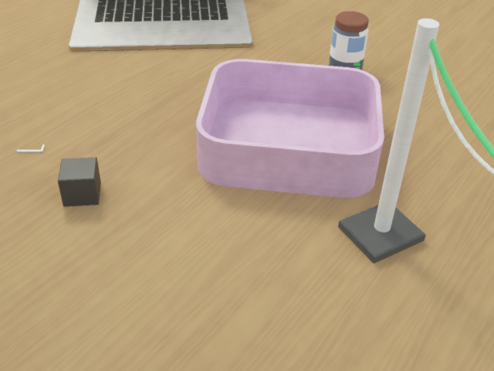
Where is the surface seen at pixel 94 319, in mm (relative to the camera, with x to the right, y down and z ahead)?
(-171, 150, 708)

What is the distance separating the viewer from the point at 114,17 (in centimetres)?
125.5

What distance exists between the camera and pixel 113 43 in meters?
1.173

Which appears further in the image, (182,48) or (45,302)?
(182,48)

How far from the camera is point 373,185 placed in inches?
35.18

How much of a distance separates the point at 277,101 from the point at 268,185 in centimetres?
22.2

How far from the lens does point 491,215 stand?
857 mm

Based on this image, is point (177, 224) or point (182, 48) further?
point (182, 48)

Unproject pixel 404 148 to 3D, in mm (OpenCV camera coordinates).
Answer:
(179, -42, 719)

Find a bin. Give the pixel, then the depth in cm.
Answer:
(290, 120), 101.2 cm

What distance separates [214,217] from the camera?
0.839 metres

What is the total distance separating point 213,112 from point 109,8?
0.447 metres

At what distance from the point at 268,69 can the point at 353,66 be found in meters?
0.176

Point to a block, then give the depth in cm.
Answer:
[79,182], 82.2 cm

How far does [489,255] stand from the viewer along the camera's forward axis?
0.799 metres

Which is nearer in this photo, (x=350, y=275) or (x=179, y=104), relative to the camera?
(x=350, y=275)

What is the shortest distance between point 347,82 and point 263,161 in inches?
9.79

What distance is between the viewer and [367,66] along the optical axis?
1.157 metres

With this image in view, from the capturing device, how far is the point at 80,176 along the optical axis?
824 millimetres
